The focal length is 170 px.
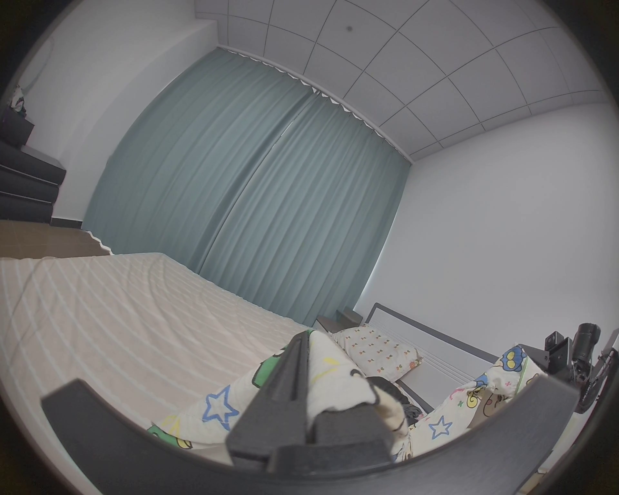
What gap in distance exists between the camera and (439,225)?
130.3 cm

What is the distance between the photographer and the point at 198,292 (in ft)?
3.048

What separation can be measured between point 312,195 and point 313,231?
1.235 ft

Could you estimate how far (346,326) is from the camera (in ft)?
5.405

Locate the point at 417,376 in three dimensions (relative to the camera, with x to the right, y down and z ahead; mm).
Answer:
(718, 855, 800)

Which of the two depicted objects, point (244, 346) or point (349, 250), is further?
point (349, 250)

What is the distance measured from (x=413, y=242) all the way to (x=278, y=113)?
2014 millimetres

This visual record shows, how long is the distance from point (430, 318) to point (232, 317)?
1.335m

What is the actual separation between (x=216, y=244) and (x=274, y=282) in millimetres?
658

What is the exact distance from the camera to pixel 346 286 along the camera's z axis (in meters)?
1.871

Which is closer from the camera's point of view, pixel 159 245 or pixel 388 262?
pixel 159 245

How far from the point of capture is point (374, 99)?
1.506 meters

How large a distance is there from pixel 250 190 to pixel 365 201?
4.230ft

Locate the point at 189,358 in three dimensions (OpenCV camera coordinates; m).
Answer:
(-0.399, 0.378, 0.424)

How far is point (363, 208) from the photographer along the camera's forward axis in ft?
6.198

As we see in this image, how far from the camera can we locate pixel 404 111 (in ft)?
4.751

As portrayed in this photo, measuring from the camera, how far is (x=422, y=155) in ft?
6.205

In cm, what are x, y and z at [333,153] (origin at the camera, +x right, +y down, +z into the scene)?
(29.8, -108.0, 176.0)

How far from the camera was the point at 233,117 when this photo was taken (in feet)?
4.598

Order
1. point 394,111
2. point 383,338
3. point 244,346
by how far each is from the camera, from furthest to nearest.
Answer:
point 394,111, point 383,338, point 244,346

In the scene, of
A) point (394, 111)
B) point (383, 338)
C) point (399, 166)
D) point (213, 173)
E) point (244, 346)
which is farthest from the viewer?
point (399, 166)

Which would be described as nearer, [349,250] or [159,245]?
[159,245]

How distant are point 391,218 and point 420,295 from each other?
1149 millimetres
